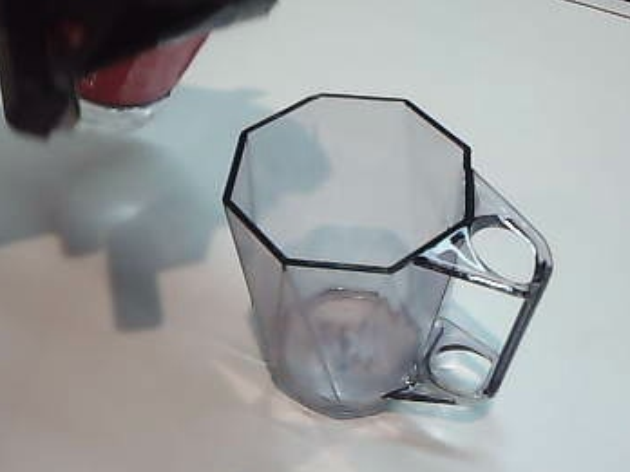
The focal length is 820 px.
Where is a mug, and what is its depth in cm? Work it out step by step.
Pixel: (359, 208)
Opposite edges: (352, 97), (432, 401)
Size in pixels = sqrt((432 - 352)**2 + (401 - 97)**2) = 314 px
True size ~ 11.9 cm
Distance from the camera = focal length * true size / size in pixels = 820 * 11.9 / 314 = 31.1 cm
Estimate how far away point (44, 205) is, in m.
0.38
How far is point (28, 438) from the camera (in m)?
0.30
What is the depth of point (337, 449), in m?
0.30
